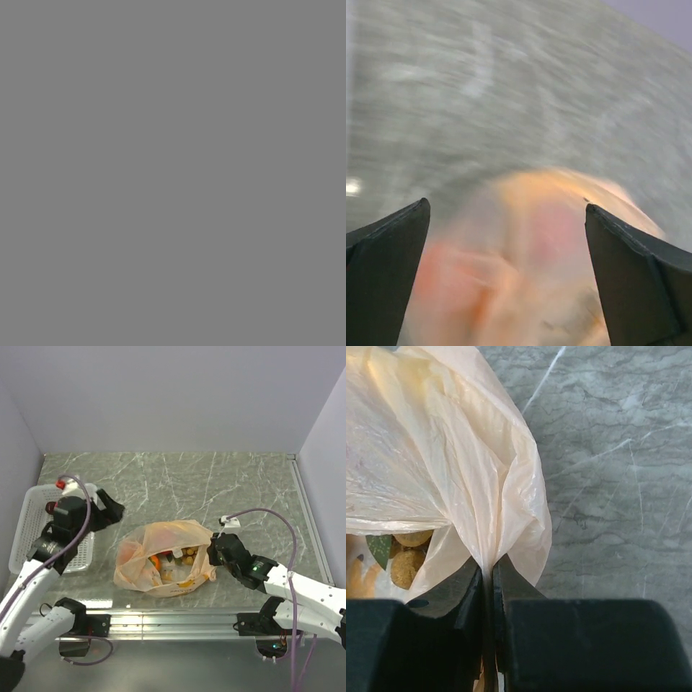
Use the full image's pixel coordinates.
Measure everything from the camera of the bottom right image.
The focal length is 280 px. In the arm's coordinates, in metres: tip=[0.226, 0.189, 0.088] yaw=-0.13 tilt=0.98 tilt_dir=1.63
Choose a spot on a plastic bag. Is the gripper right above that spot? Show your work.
Plastic bag: pixel (408, 454)
Where the gripper would land: (523, 548)
Error right in the image ≈ -0.045 m
Error up in the image ≈ 0.055 m
Image right, in the arm's axes = (cos(yaw), sin(yaw)) = (cos(-0.13), sin(-0.13)) = (0.992, -0.130)
Image up, in the arm's axes = (-sin(yaw), cos(yaw)) = (0.130, 0.992)
Move = error right · image right + error up · image up = -0.045 · (0.992, -0.130) + 0.055 · (0.130, 0.992) = (-0.037, 0.060) m
New position = tip + move = (0.226, 0.189) + (-0.037, 0.060) = (0.189, 0.249) m
Length of the move = √((-0.037)² + 0.060²) = 0.070 m
Lined up (within 0.02 m)? 0.070 ≥ 0.02, so no
